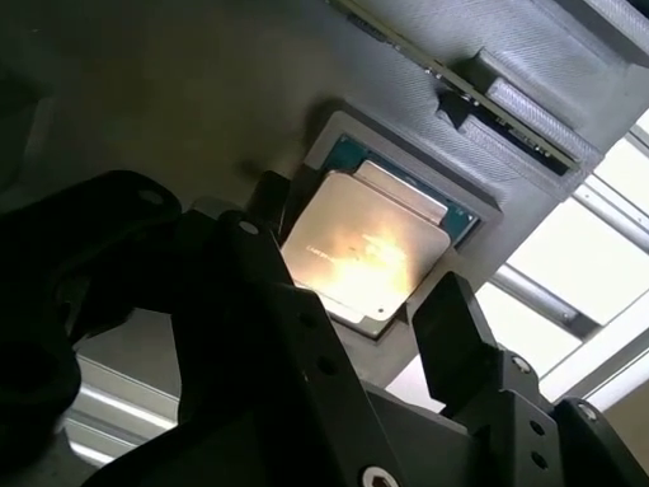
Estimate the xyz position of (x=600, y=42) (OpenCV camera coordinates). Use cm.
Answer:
(7.0, -5.1, 12.6)

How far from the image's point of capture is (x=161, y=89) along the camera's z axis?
0.463 ft

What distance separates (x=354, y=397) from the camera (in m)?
0.07

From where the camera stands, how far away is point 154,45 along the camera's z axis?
13.6cm

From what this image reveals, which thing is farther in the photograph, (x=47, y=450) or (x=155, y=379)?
(x=155, y=379)

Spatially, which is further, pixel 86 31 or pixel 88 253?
pixel 86 31

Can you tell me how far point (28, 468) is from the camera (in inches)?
2.41

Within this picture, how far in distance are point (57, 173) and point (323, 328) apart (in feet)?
0.36

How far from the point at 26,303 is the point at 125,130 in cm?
8.9

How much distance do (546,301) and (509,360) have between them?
7.1cm

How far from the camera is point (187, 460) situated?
0.06 metres

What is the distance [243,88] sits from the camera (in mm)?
140

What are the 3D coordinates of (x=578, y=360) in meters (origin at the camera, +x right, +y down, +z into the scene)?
(0.101, 0.046, 0.192)

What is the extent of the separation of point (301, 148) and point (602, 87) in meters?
0.08

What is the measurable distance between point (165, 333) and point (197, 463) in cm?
13.0

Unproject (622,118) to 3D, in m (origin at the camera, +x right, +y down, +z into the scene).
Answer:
(0.083, -0.035, 0.137)

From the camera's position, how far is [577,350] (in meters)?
0.19

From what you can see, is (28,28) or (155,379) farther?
(155,379)

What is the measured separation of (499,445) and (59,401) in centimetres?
7.0

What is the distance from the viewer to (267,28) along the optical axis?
132mm

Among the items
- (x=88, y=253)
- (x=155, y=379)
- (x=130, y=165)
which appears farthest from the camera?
(x=155, y=379)

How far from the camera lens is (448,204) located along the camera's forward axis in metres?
0.14

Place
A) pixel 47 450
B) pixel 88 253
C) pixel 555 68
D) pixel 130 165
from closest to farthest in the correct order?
pixel 47 450
pixel 88 253
pixel 555 68
pixel 130 165
